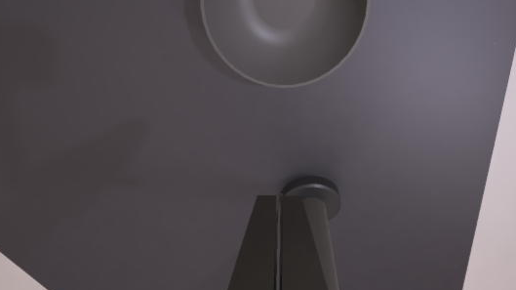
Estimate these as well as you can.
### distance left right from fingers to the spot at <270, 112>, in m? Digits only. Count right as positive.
-0.014

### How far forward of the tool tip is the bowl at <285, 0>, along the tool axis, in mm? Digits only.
261

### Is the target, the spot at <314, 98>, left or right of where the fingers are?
right

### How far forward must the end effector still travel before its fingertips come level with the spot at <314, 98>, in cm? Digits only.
26.7

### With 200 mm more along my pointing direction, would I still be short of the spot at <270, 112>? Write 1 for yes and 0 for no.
1

